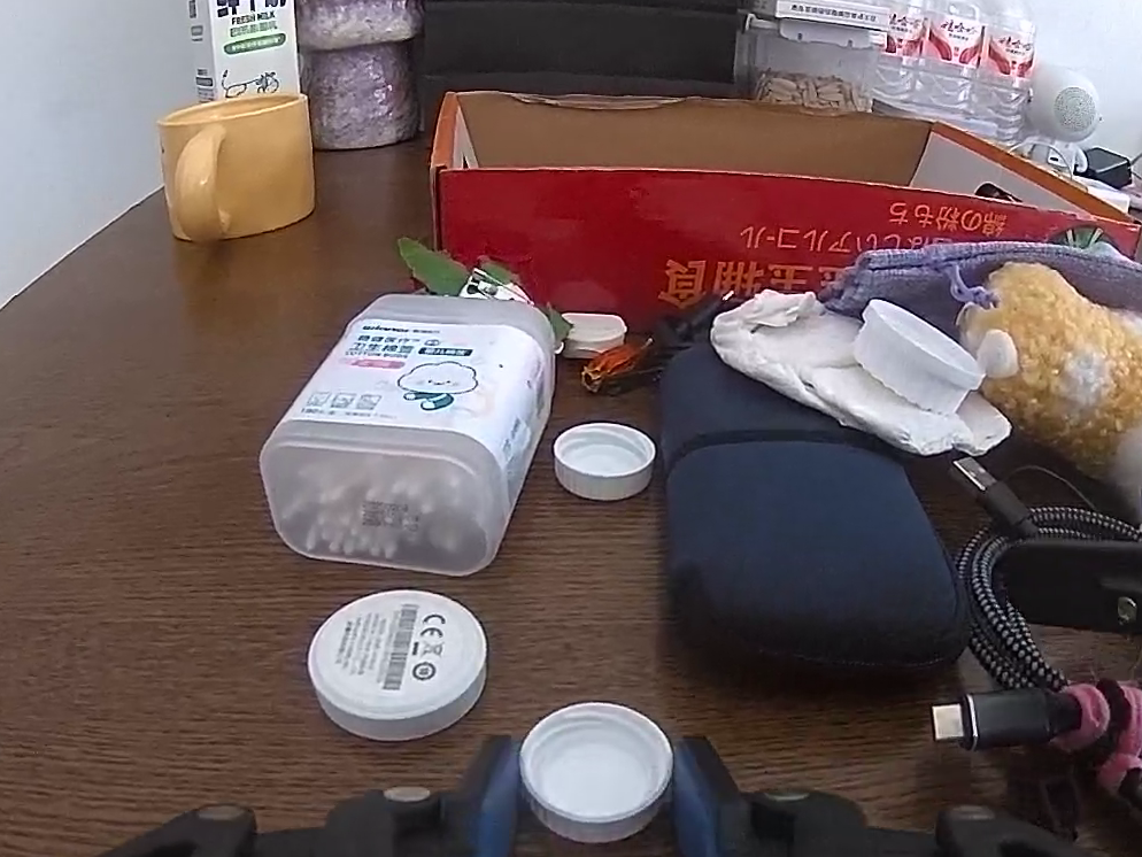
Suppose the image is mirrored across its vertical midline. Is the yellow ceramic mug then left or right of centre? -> right
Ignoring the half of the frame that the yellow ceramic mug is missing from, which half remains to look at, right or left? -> left
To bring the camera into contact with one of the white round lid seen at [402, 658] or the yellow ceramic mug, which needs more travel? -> the yellow ceramic mug
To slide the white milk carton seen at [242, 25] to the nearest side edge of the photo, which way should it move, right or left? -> left
